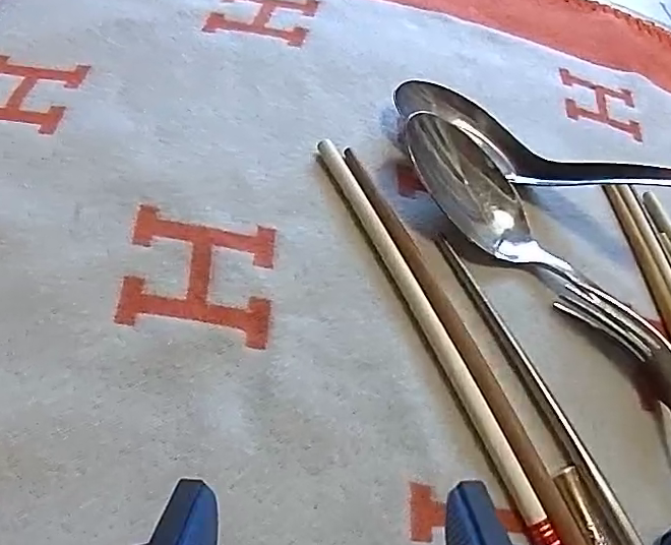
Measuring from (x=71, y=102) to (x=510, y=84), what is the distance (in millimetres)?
200

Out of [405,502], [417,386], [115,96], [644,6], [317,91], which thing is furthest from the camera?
[644,6]

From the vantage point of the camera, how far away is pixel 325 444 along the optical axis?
0.17 m

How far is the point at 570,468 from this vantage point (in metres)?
0.17

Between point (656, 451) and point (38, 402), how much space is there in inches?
7.69

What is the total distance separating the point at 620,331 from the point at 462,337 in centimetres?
6.2

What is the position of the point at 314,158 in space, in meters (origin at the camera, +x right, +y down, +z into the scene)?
(-0.008, -0.042, 0.229)

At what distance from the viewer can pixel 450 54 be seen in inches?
11.46

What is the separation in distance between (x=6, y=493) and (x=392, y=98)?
0.687 ft

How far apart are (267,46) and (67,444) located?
0.624ft

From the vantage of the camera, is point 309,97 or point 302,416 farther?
point 309,97

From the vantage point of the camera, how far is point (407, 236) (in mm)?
212

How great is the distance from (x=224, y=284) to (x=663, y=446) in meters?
0.16

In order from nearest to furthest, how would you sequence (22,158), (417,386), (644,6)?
(417,386) < (22,158) < (644,6)

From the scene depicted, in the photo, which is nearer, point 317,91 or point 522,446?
point 522,446

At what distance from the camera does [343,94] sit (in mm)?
255

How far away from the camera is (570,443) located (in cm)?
17.8

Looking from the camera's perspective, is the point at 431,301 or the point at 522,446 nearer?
the point at 522,446

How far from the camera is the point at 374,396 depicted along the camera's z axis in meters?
0.18

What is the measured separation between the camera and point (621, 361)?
20.5 cm

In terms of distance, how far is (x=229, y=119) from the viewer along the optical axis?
0.23m

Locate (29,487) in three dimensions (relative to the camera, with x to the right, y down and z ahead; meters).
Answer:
(-0.080, 0.055, 0.142)

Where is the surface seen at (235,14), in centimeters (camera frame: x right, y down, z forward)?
(-4.7, -12.3, 27.7)
